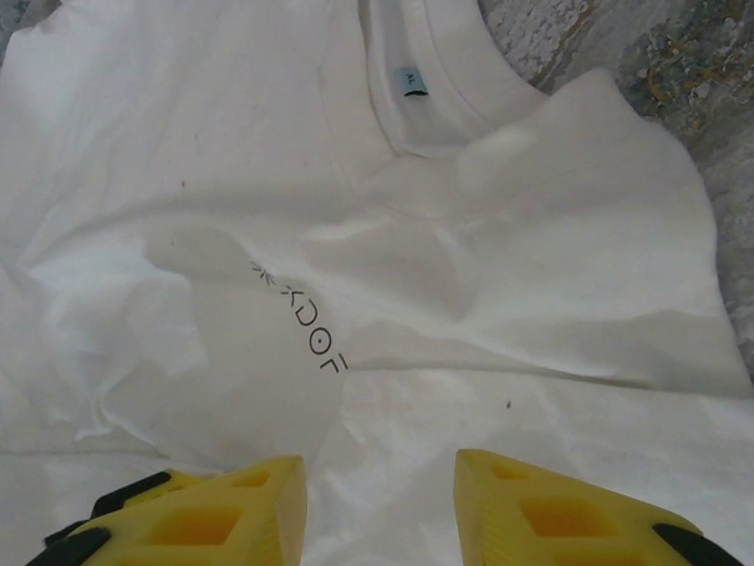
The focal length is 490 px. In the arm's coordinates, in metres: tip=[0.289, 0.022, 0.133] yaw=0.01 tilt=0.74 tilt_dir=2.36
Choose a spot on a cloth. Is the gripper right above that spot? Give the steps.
Cloth: pixel (253, 253)
Where the gripper would land: (540, 393)
Gap right in the image ~ -0.155 m
Gap up in the image ~ 0.070 m
Image right, in the arm's axes = (cos(yaw), sin(yaw)) = (cos(0.01), sin(0.01)) = (1.000, 0.010)
Image up, in the arm's axes = (-sin(yaw), cos(yaw)) = (-0.010, 1.000)
Move = gap right * image right + gap up * image up = -0.155 * (1.000, 0.010) + 0.070 * (-0.010, 1.000) = (-0.156, 0.068) m
Goal = tip + move = (0.289, 0.022) + (-0.156, 0.068) = (0.133, 0.090) m
Length of the move = sqrt((-0.156)**2 + 0.068**2) = 0.170 m
Lined up (within 0.02 m)? 0.170 >= 0.02, so no
